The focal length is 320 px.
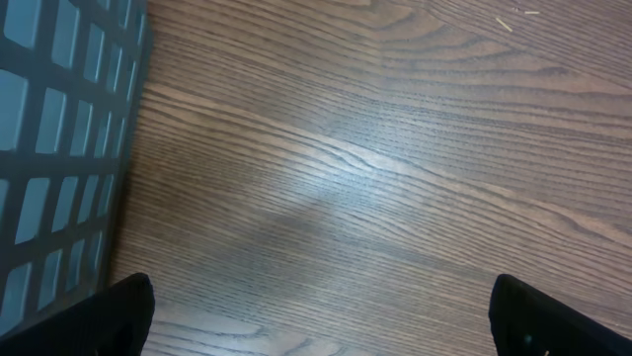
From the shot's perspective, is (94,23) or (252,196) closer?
(94,23)

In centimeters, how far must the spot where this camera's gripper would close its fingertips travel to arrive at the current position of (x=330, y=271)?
17.7

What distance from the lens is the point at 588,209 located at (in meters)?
0.288

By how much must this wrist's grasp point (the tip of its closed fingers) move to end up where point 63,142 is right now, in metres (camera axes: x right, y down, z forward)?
(-0.124, -0.052, 0.062)

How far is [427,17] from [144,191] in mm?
275

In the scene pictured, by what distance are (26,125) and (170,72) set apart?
0.140m

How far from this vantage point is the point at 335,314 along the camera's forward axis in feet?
0.877

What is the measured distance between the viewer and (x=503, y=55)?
0.917 feet

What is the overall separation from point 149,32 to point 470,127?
27.2cm

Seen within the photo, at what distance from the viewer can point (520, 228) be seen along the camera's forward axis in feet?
0.925

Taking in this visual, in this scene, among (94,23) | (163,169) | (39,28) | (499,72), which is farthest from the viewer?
(499,72)

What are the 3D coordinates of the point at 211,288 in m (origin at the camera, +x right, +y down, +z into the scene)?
(-0.085, 0.088, 0.258)

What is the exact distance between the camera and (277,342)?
0.263 meters

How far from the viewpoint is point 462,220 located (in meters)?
0.277

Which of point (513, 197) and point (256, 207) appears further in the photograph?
point (513, 197)

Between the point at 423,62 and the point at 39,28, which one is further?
the point at 423,62

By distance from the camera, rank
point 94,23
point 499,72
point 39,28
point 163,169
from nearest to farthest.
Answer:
point 39,28 → point 94,23 → point 163,169 → point 499,72

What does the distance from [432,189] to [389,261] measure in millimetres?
71

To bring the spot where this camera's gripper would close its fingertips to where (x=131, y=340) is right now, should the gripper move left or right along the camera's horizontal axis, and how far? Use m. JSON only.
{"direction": "left", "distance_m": 0.048}

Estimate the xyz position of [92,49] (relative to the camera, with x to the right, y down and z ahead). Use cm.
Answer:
(-11.9, -6.8, 16.7)

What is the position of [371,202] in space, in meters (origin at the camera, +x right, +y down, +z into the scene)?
(0.046, 0.019, 0.269)

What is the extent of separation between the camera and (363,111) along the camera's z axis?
0.879 ft

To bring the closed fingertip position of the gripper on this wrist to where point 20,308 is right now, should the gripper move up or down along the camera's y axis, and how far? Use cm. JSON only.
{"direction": "down", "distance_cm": 2.6}

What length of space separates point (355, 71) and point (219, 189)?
14.7 centimetres

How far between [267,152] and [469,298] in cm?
21.5

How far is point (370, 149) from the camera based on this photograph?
26.9 cm

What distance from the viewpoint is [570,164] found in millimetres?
286
